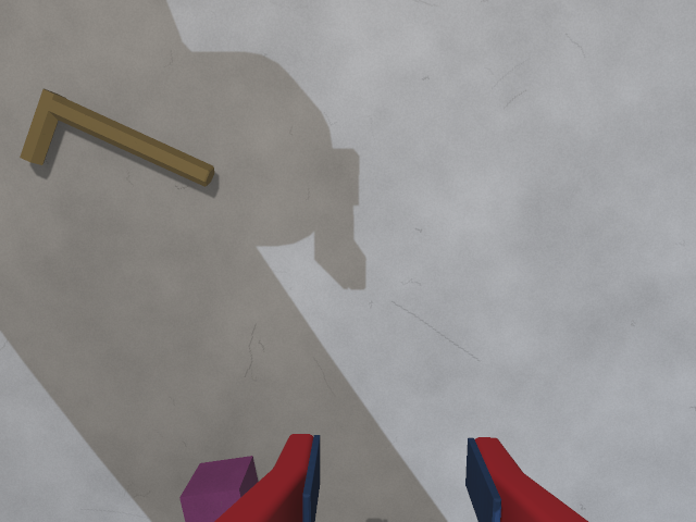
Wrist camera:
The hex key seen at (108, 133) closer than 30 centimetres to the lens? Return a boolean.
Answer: true
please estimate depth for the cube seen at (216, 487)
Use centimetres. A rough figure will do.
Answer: 21 centimetres
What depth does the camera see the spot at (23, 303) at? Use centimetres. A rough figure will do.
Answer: 22 centimetres
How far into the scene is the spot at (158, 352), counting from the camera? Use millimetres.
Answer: 222 millimetres
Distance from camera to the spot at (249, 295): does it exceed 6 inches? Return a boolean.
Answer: true
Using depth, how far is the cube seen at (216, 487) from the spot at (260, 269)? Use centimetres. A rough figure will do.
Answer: 10 centimetres
